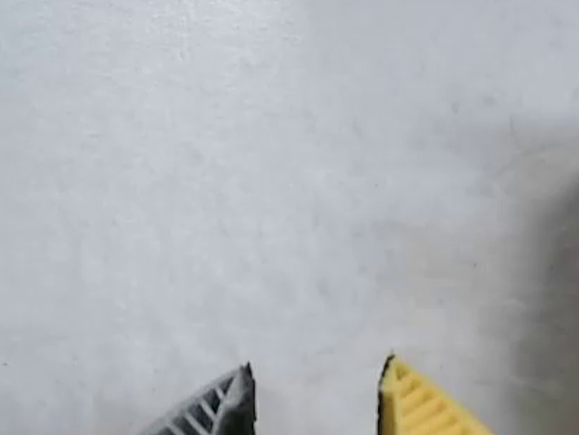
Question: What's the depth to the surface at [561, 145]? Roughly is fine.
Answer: 0.24 m

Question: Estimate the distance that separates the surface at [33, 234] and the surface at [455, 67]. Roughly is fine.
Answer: 0.19 m

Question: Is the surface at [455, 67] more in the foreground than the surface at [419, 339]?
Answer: No

